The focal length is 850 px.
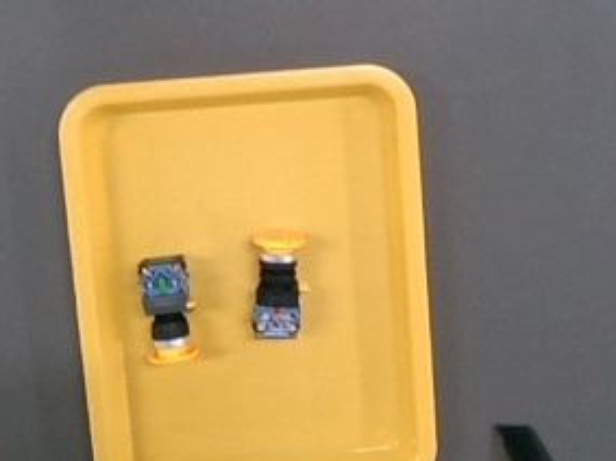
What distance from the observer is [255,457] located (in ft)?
2.29

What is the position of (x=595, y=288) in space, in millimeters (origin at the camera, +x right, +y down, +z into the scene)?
(228, 45, 684)

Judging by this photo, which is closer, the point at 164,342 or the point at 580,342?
the point at 164,342

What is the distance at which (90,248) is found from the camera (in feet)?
2.08

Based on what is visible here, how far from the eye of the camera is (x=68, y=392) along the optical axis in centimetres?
68.2

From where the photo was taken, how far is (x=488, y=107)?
0.65 metres

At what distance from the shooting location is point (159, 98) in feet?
2.02

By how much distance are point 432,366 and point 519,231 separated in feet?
0.42

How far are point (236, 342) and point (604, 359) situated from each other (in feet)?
0.97

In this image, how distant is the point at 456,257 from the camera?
67.4cm

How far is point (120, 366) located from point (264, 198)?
0.17m

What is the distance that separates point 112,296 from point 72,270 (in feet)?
0.13

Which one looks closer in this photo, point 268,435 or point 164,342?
point 164,342

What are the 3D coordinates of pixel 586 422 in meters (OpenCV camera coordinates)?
(0.225, 0.155, 0.704)

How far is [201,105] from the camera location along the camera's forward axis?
2.096 feet

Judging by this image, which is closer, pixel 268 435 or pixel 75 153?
pixel 75 153

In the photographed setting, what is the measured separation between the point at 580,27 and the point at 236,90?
0.886 feet

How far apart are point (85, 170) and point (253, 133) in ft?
0.43

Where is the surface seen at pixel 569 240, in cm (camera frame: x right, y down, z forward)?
(20.6, 0.7, 67.6)

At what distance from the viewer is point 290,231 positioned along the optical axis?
26.17 inches

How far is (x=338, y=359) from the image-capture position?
0.69m
